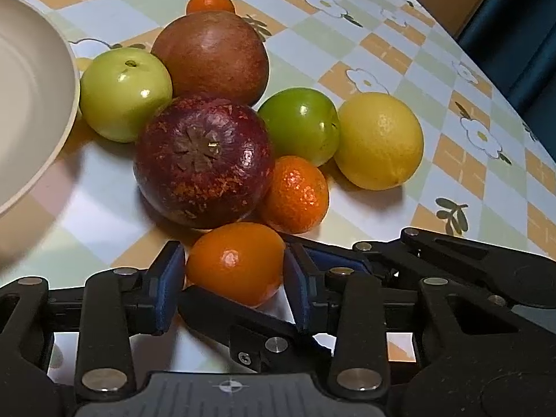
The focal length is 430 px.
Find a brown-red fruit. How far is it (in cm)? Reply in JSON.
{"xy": [212, 57], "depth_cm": 20.9}
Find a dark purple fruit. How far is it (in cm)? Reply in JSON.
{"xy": [203, 161], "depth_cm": 16.2}
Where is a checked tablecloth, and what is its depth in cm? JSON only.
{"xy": [443, 83], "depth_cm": 42.1}
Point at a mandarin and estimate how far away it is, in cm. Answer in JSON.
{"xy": [295, 193], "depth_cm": 19.4}
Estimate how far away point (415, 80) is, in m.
0.397
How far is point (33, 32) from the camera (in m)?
0.219
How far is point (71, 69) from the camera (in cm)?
19.9
